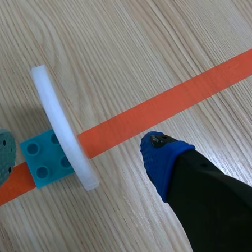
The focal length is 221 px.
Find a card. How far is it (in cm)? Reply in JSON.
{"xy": [63, 129], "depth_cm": 7.9}
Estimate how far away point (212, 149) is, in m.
0.168
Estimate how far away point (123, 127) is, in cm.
16.9
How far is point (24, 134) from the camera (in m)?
0.164
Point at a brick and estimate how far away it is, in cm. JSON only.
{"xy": [45, 162], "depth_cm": 14.0}
